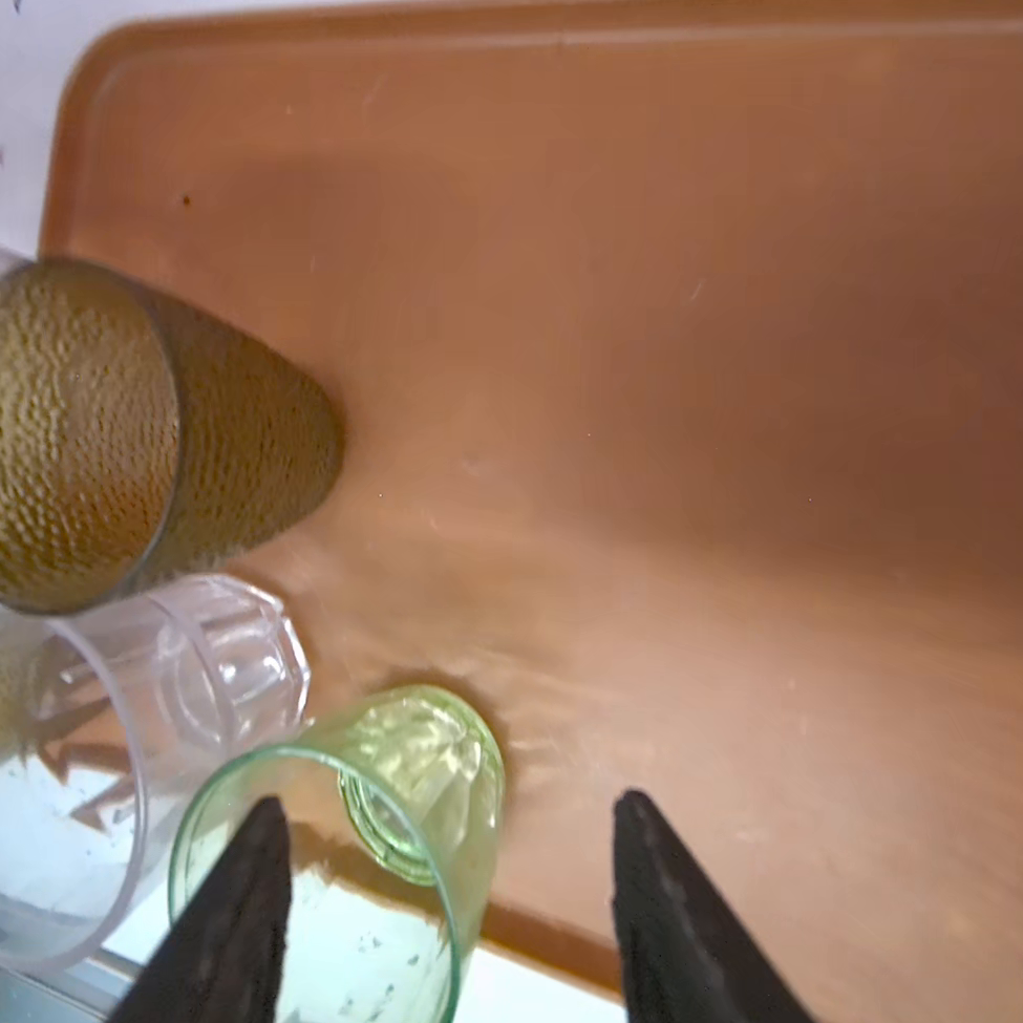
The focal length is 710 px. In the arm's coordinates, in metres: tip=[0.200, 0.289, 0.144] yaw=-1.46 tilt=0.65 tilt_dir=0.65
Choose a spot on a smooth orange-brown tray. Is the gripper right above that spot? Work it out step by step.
Smooth orange-brown tray: at (796, 307)
Where the gripper would land: (583, 638)
Offset right in the picture: about 0.061 m
Offset up in the picture: about 0.091 m
Picture right, in the arm's axes = (cos(yaw), sin(yaw)) = (cos(-1.46), sin(-1.46)) = (0.111, -0.994)
Picture up, in the arm's axes = (-sin(yaw), cos(yaw)) = (0.994, 0.111)
Move = offset right * picture right + offset up * picture up = 0.061 * (0.111, -0.994) + 0.091 * (0.994, 0.111) = (0.097, -0.051) m
Goal = tip + move = (0.200, 0.289) + (0.097, -0.051) = (0.297, 0.238) m
Length of the move = sqrt(0.097^2 + (-0.051)^2) = 0.110 m
Lined up (within 0.02 m)? 0.110 >= 0.02, so no
